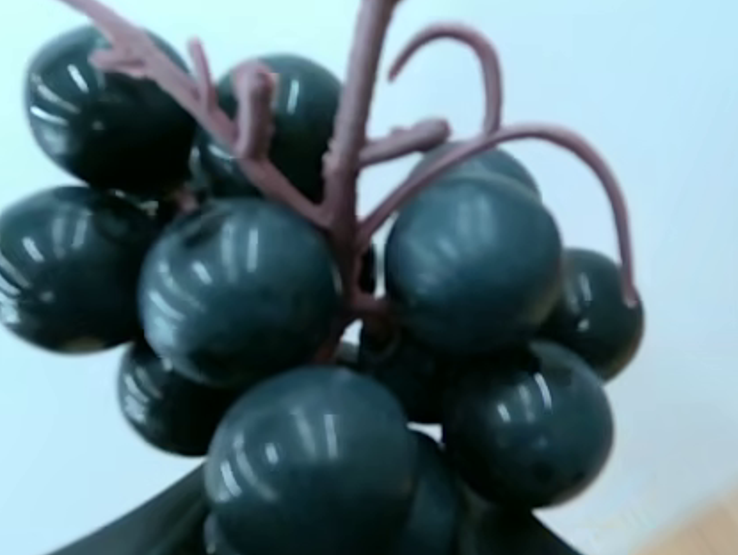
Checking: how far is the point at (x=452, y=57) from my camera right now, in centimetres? About 29 cm.
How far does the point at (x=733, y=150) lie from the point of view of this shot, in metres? About 0.32 m.
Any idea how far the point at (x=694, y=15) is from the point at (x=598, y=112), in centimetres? About 6 cm.
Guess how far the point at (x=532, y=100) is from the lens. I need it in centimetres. About 30 cm.
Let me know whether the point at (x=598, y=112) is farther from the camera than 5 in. Yep.
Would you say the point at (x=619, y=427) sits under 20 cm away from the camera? Nope.
